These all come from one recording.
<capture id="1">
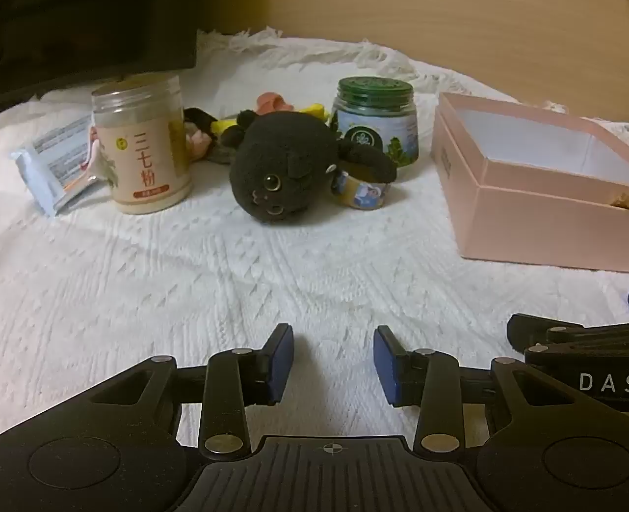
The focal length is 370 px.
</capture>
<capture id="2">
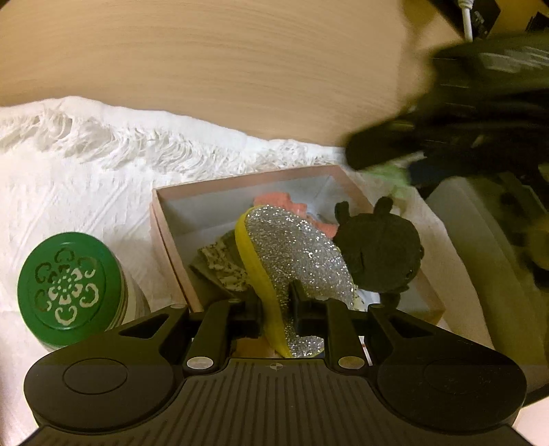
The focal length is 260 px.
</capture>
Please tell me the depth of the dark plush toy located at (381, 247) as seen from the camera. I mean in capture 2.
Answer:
18.1 centimetres
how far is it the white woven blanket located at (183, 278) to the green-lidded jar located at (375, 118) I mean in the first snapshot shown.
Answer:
18.8 centimetres
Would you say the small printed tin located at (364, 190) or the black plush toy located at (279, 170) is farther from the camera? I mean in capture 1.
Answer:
the small printed tin
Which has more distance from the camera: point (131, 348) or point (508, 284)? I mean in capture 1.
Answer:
point (508, 284)
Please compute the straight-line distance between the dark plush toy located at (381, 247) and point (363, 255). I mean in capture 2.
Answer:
1.5 centimetres
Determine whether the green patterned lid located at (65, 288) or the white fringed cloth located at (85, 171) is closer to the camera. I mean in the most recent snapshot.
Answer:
the green patterned lid
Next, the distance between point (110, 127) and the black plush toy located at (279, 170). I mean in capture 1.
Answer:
13.9 centimetres
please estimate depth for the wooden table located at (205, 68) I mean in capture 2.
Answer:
18.2 centimetres
